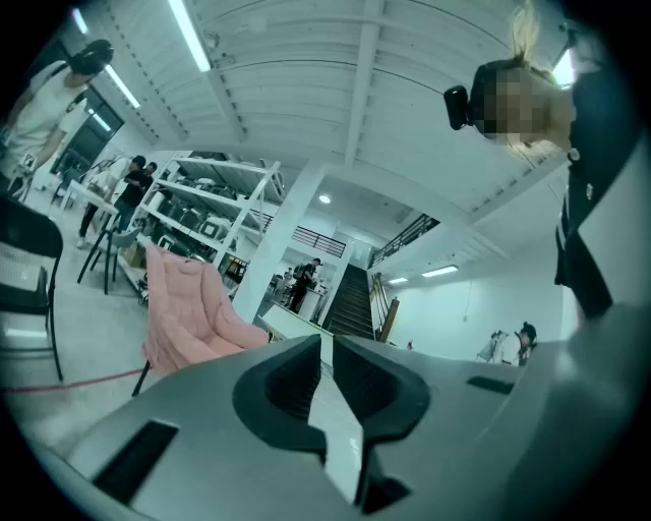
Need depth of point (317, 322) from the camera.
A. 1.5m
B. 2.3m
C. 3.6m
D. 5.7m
C
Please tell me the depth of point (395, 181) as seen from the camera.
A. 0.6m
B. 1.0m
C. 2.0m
C
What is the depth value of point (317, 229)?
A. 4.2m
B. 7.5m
B
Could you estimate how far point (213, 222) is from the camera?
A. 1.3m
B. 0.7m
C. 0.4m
A
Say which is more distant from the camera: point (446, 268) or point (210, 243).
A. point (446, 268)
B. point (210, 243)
A
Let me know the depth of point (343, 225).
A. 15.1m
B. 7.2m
B
